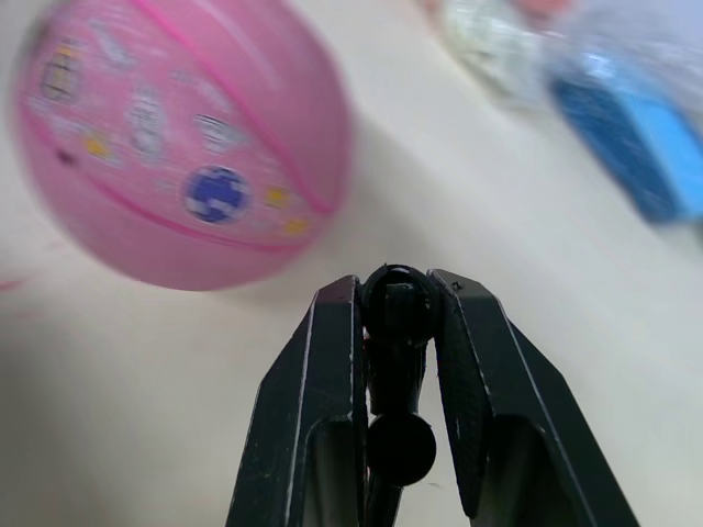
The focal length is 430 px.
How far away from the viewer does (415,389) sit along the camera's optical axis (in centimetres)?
9.3

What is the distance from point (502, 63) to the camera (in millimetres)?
465

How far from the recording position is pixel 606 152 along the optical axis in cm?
46.4

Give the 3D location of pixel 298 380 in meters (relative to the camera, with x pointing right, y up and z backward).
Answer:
(-0.008, -0.018, -0.064)

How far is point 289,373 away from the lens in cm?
6.5

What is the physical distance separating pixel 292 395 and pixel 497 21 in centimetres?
52.7

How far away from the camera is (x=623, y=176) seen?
17.87 inches

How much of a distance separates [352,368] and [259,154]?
130 millimetres

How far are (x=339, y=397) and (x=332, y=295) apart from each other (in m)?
0.029

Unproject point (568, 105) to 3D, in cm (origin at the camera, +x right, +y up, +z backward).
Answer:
(24.7, 17.5, -48.0)

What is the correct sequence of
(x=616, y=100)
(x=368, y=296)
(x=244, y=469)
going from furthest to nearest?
(x=616, y=100) → (x=368, y=296) → (x=244, y=469)

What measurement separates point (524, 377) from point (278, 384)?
0.037 m

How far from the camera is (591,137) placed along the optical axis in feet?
1.552

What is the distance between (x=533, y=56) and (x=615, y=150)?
0.136m

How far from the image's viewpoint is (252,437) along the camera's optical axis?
0.189 feet

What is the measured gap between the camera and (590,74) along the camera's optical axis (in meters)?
0.463

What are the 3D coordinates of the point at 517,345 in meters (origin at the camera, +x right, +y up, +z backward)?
(0.027, -0.014, -0.069)

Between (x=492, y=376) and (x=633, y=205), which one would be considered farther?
(x=633, y=205)

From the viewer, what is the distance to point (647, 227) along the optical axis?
454mm

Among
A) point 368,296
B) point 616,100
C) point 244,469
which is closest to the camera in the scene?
point 244,469

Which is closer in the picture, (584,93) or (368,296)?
(368,296)

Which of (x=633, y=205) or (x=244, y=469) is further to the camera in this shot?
(x=633, y=205)

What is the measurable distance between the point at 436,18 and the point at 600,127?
9.14 inches
